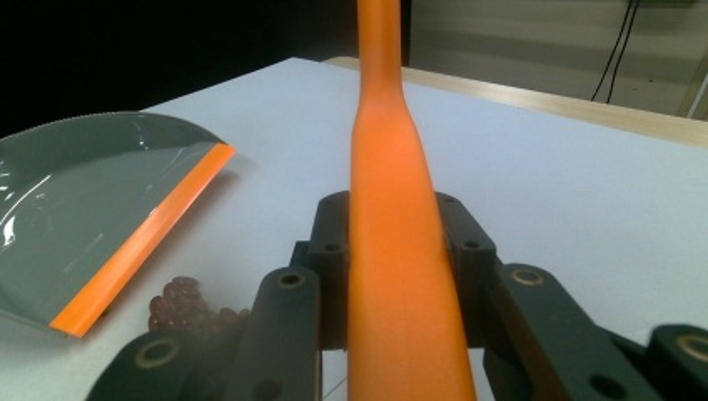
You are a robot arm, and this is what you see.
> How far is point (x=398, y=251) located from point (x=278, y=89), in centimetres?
45.3
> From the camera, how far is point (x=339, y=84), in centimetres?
47.6
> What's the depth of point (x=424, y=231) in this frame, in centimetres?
8.2
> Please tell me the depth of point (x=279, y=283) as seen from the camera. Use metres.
0.071
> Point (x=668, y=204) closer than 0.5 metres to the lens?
Yes.
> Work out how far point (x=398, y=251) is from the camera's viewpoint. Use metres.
0.079
